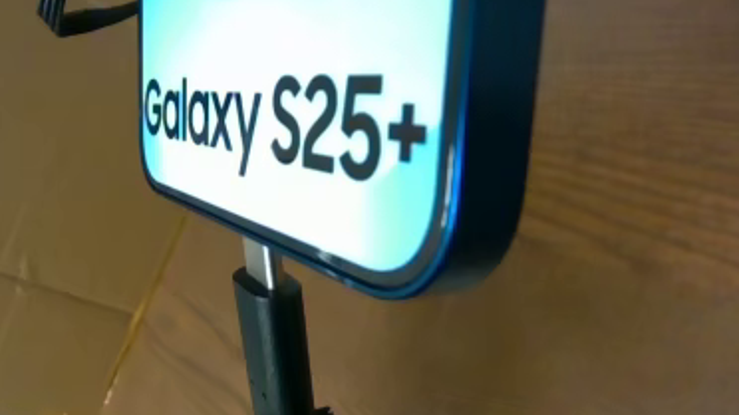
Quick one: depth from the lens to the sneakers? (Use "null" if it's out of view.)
null

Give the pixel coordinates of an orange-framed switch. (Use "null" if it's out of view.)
null

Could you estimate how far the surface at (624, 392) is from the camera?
38.6 centimeters

